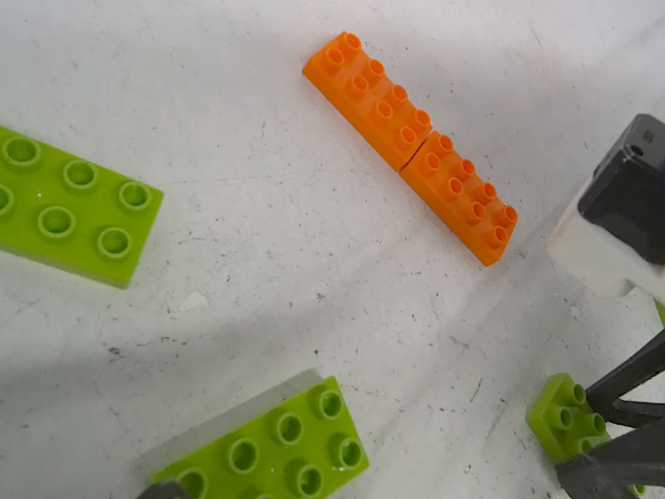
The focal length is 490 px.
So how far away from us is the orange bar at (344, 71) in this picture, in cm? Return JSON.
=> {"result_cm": 23.1}
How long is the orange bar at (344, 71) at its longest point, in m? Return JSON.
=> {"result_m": 0.061}
